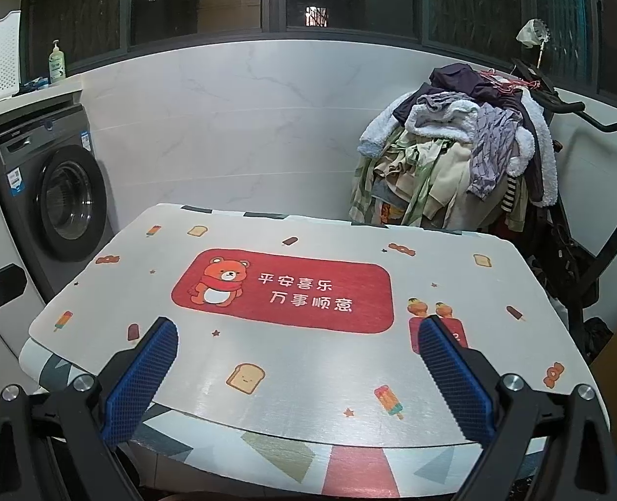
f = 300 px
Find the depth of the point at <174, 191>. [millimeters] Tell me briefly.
From the viewpoint of this photo, the point at <174, 191> is 1319mm away.
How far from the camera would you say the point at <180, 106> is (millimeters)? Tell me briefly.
The camera is separated from the point at <180, 106> by 1108mm.
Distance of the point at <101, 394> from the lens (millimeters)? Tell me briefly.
The point at <101, 394> lies at roughly 63mm from the camera.
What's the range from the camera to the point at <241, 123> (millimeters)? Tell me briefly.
The depth of the point at <241, 123> is 1191mm.
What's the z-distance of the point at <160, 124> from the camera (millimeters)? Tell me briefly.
The distance between the lens and the point at <160, 124> is 1136mm.
